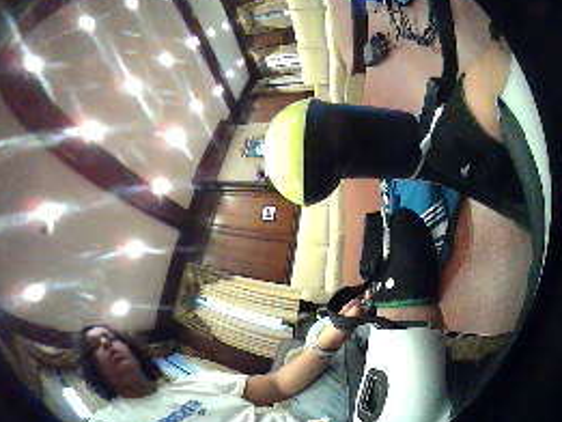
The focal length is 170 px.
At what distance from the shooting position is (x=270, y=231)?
149.80 inches

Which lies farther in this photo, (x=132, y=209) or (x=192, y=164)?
(x=192, y=164)

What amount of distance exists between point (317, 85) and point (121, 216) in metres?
4.31

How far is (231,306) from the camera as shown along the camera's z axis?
3.28 m

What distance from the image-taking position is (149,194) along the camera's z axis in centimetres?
315.8

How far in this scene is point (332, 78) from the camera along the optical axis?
1.47 m

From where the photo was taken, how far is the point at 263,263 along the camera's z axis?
357.6cm

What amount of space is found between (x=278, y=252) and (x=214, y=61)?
19.846 ft

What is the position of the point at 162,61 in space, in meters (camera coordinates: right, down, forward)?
(-2.800, -3.621, 2.404)

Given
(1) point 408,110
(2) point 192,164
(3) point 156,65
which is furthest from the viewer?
(2) point 192,164

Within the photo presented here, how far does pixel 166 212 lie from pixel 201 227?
1.02 metres

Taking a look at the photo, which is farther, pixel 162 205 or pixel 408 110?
pixel 162 205

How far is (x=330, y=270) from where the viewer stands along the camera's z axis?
148.5 cm

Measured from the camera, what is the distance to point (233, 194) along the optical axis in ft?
14.44

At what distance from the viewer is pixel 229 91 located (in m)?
4.82

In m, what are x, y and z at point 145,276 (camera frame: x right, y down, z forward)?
(-3.193, 1.669, 3.086)

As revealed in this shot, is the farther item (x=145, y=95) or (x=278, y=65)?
(x=278, y=65)

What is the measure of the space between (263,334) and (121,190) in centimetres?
420.0

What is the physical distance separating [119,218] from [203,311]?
110.23 inches

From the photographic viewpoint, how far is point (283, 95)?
5251mm

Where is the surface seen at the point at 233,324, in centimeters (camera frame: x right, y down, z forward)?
(-96.3, 248.0, 312.9)

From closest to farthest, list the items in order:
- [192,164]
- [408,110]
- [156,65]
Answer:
1. [408,110]
2. [156,65]
3. [192,164]

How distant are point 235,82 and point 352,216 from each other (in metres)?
6.62
